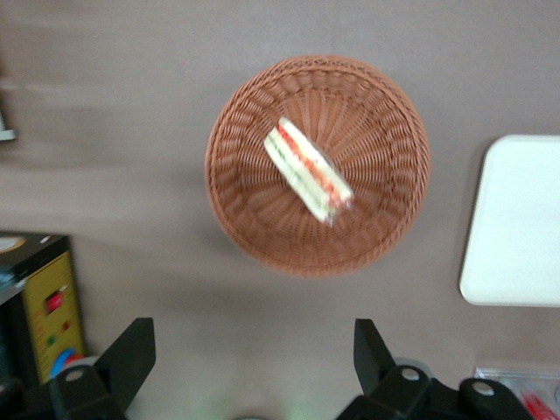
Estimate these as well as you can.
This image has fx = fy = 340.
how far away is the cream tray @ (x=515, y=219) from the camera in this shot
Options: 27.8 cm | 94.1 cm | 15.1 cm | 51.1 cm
51.1 cm
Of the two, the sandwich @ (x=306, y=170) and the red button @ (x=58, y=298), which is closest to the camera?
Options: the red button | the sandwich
the sandwich
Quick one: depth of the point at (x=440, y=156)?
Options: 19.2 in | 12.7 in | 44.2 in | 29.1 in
19.2 in
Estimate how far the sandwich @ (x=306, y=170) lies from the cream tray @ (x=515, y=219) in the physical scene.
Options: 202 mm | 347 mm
347 mm
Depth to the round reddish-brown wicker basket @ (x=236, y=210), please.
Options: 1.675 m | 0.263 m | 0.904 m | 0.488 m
0.488 m
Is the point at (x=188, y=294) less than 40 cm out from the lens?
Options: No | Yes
No
